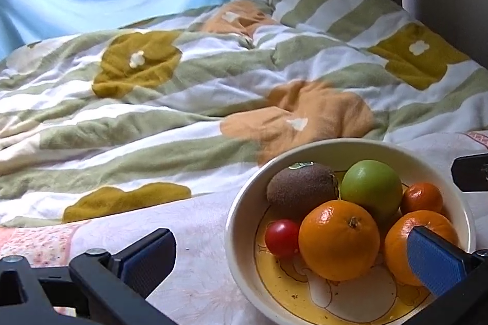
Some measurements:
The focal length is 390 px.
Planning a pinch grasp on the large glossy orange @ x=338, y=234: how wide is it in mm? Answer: 59
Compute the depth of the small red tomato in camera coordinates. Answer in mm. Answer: 297
